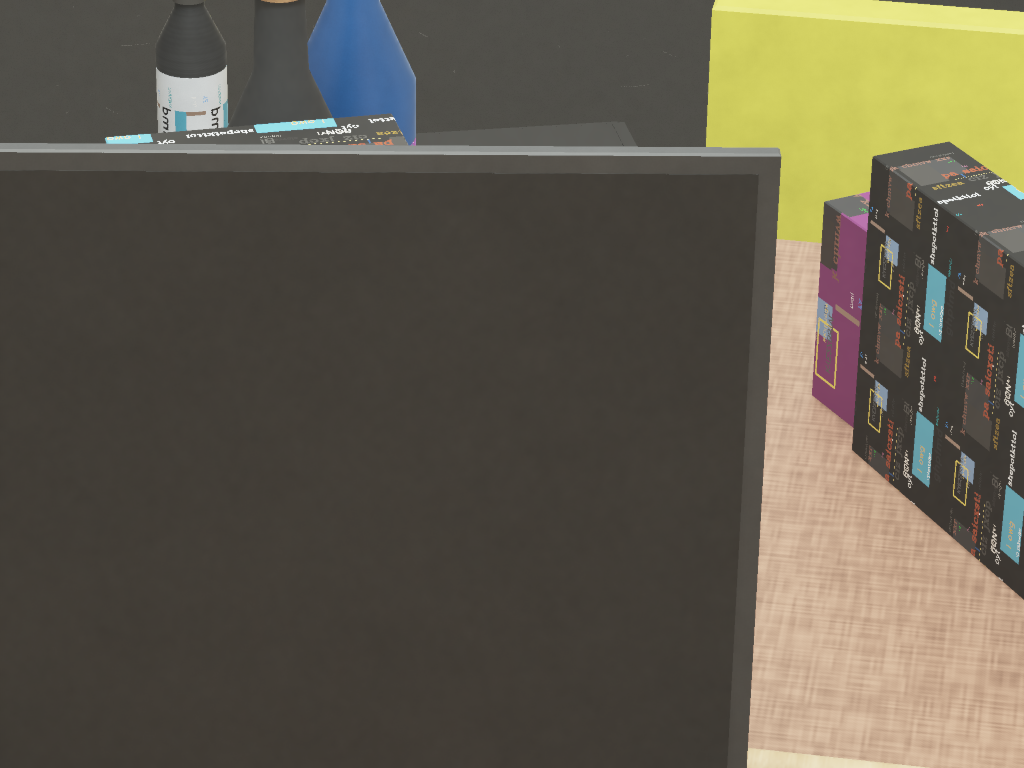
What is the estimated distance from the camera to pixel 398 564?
1505 millimetres

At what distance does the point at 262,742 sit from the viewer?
154.7 centimetres

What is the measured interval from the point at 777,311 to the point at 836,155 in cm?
145.0

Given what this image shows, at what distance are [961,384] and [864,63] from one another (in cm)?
170.7

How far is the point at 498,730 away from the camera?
1547mm

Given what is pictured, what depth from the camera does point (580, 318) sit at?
1450mm

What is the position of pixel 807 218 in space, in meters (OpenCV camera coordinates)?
(0.319, -0.178, 3.699)

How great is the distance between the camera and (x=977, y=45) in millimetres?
3574

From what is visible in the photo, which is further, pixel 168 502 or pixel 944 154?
pixel 944 154

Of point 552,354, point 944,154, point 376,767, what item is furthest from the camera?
point 944,154

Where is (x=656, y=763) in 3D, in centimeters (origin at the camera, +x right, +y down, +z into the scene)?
(6.6, 17.2, 155.7)

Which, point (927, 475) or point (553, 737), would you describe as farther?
point (927, 475)

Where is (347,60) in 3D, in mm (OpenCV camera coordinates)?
(-98, -193, 2051)

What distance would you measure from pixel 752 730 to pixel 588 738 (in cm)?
26.8

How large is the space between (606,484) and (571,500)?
17mm

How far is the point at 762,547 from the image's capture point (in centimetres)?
196.6

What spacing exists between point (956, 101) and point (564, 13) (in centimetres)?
166.4

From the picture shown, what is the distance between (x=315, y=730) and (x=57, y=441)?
0.603 ft

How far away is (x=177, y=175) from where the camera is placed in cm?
141.5

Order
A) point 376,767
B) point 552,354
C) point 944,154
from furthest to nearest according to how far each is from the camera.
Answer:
point 944,154
point 376,767
point 552,354

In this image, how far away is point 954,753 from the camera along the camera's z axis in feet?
5.852

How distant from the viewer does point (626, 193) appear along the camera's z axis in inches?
56.01

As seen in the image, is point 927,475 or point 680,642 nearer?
point 680,642
